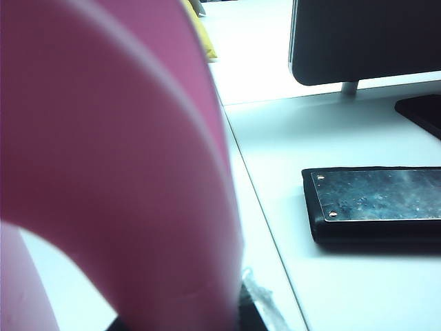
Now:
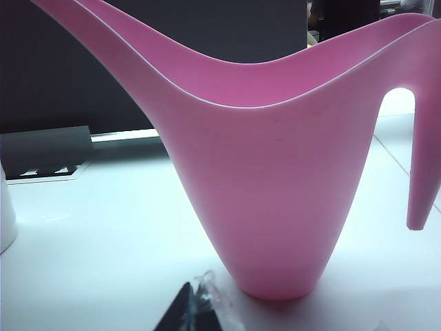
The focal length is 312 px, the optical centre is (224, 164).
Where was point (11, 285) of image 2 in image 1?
out of view
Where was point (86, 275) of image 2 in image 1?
out of view
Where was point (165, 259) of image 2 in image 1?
out of view
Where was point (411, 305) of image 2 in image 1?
out of view
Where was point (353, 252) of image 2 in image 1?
out of view
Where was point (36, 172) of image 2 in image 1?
out of view
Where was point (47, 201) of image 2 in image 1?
out of view
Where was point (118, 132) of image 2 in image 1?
out of view
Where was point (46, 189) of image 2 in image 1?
out of view
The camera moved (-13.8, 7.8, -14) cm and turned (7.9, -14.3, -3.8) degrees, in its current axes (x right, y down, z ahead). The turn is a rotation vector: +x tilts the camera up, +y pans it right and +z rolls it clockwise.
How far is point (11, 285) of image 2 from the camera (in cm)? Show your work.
Same point in image 1: out of view, so can't triangulate
Estimated depth ≈ 32.6 cm
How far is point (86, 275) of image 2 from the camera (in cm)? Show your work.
Same point in image 1: out of view, so can't triangulate
Estimated depth ≈ 32.8 cm
